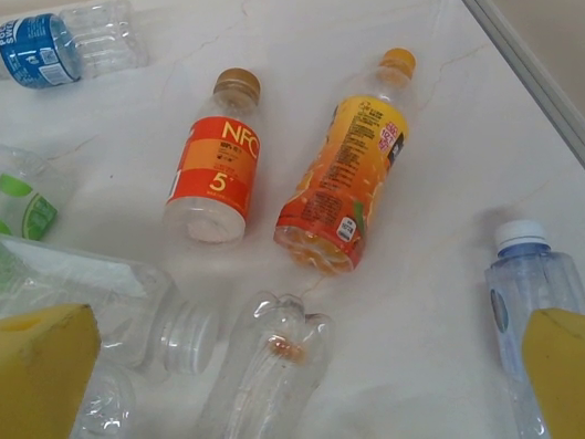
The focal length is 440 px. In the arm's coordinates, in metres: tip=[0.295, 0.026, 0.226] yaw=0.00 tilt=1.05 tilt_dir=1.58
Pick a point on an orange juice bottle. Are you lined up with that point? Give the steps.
Orange juice bottle: pixel (323, 222)
Where the gripper would land if lowered vertically: (315, 415)
Offset right in the image ≈ 0.007 m
Offset up in the image ≈ 0.105 m
Image right, in the arm's axes = (cos(yaw), sin(yaw)) = (cos(0.00), sin(0.00)) = (1.000, 0.000)
Image up, in the arm's axes = (-sin(yaw), cos(yaw)) = (0.000, 1.000)
Move = offset right · image right + offset up · image up = 0.007 · (1.000, 0.000) + 0.105 · (0.000, 1.000) = (0.007, 0.105) m
Target = tip + move = (0.295, 0.026) + (0.007, 0.105) = (0.302, 0.131) m
Distance to move = √(0.007² + 0.105²) = 0.105 m
Lined up (within 0.02 m)? 0.105 ≥ 0.02, so no
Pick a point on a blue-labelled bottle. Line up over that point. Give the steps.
Blue-labelled bottle: pixel (43, 51)
Where the gripper would land if lowered vertically: (315, 415)
Offset right in the image ≈ -0.243 m
Offset up in the image ≈ 0.283 m
Image right, in the arm's axes = (cos(yaw), sin(yaw)) = (cos(0.00), sin(0.00)) = (1.000, 0.000)
Image up, in the arm's axes = (-sin(yaw), cos(yaw)) = (0.000, 1.000)
Move = offset right · image right + offset up · image up = -0.243 · (1.000, 0.000) + 0.283 · (0.000, 1.000) = (-0.243, 0.283) m
Target = tip + move = (0.295, 0.026) + (-0.243, 0.283) = (0.052, 0.309) m
Distance to move = √((-0.243)² + 0.283²) = 0.373 m
Already lined up (within 0.02 m)? 0.373 ≥ 0.02, so no
